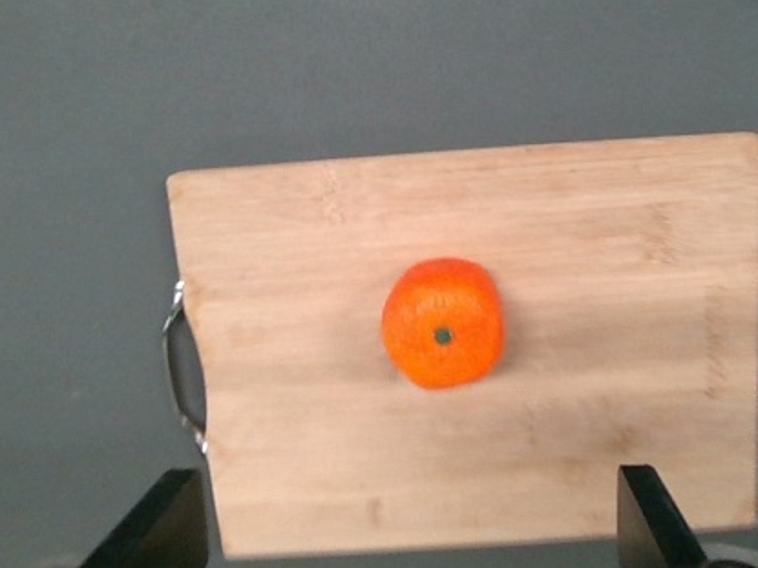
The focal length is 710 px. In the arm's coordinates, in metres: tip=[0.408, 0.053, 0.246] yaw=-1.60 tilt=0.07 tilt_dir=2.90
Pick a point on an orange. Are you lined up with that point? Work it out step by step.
Orange: at (442, 327)
Spot straight below the gripper: (443, 310)
Error right in the image ≈ -0.001 m
Error up in the image ≈ -0.009 m
Image right, in the arm's axes = (cos(yaw), sin(yaw)) = (cos(-1.60), sin(-1.60)) = (-0.029, -1.000)
Image up, in the arm's axes = (-sin(yaw), cos(yaw)) = (1.000, -0.029)
Move = error right × image right + error up × image up = -0.001 × (-0.029, -1.000) + (-0.009) × (1.000, -0.029) = (-0.009, 0.001) m
Target = tip + move = (0.408, 0.053) + (-0.009, 0.001) = (0.399, 0.054) m
Distance to move = √((-0.009)² + 0.001²) = 0.009 m
Lined up (within 0.02 m)? 0.009 < 0.02, so yes
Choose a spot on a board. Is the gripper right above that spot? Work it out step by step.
Board: at (618, 245)
Spot straight below the gripper: (443, 310)
Error right in the image ≈ 0.096 m
Error up in the image ≈ 0.022 m
Image right, in the arm's axes = (cos(yaw), sin(yaw)) = (cos(-1.60), sin(-1.60)) = (-0.029, -1.000)
Image up, in the arm's axes = (-sin(yaw), cos(yaw)) = (1.000, -0.029)
Move = error right × image right + error up × image up = 0.096 × (-0.029, -1.000) + 0.022 × (1.000, -0.029) = (0.019, -0.097) m
Target = tip + move = (0.408, 0.053) + (0.019, -0.097) = (0.427, -0.044) m
Distance to move = √(0.019² + (-0.097)²) = 0.099 m
Lined up (within 0.02 m)? 0.099 ≥ 0.02, so no
